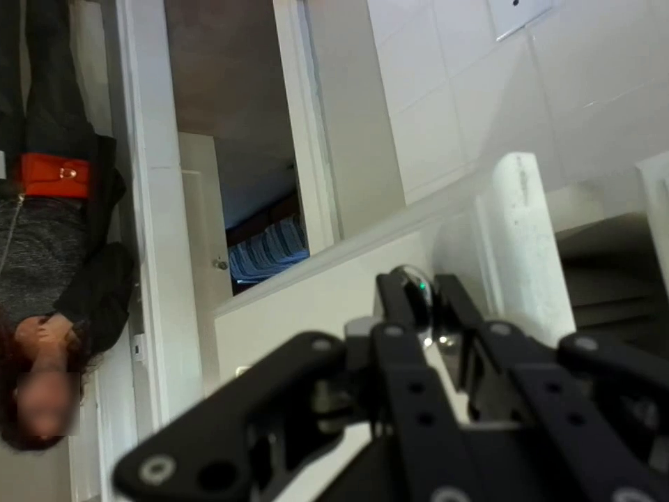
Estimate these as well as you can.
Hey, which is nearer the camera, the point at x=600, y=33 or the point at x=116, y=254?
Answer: Depth-wise, of the point at x=600, y=33 and the point at x=116, y=254, the nearer is the point at x=600, y=33.
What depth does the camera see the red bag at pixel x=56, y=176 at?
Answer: Along the camera's viewing axis, the red bag at pixel x=56, y=176 is 1.52 m out.
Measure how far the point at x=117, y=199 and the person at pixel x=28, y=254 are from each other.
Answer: Measured in 3D, the distance from the point at x=117, y=199 to the person at pixel x=28, y=254 is 0.32 m.
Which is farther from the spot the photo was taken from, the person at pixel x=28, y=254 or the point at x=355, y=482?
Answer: Depth comparison of the person at pixel x=28, y=254 and the point at x=355, y=482: the farther is the person at pixel x=28, y=254.
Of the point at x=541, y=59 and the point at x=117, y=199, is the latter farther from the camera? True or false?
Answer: True.
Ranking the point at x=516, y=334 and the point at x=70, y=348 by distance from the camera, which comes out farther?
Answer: When the point at x=516, y=334 and the point at x=70, y=348 are compared by camera distance, the farther is the point at x=70, y=348.
